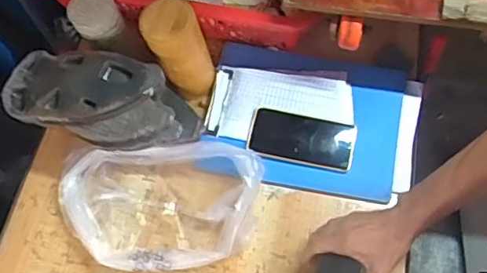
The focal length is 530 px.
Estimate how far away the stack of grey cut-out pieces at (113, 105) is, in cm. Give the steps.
Edges: (12, 71), (202, 129)
True span across the line of sight ≈ 30.4 cm
Span in pixels = √((202 - 12)² + (129 - 71)²) = 199 px
Distance from the camera = focal length × true span / span in pixels = 530 × 30.4 / 199 = 81.0 cm
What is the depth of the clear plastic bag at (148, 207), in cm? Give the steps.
Edges: (57, 192), (262, 179)
True span across the line of sight ≈ 30.8 cm
Span in pixels = √((262 - 57)² + (192 - 179)²) = 205 px
Distance from the camera = focal length × true span / span in pixels = 530 × 30.8 / 205 = 79.6 cm
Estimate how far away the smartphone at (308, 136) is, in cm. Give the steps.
Edges: (250, 129), (353, 150)
True span across the line of sight ≈ 17.0 cm
Span in pixels = √((353 - 250)² + (150 - 129)²) = 105 px
Distance from the camera = focal length × true span / span in pixels = 530 × 17.0 / 105 = 85.8 cm
